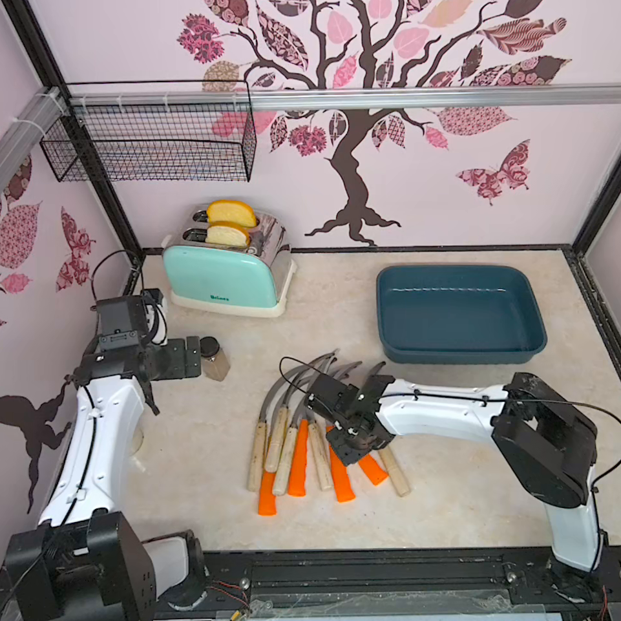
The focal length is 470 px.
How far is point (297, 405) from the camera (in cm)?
95.5
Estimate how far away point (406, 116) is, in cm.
100.7
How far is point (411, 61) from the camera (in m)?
0.91
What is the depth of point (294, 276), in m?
1.15
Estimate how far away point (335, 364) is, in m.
1.02
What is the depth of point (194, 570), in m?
0.68
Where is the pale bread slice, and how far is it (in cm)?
(219, 234), 100.4 cm
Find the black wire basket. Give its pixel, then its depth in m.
(90, 144), 0.994 m
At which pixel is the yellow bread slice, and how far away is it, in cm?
(232, 212), 102.7 cm
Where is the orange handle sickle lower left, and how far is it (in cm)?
(267, 495), 83.5 cm
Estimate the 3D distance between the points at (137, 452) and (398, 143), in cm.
84.5
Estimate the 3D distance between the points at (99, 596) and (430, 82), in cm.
96.1
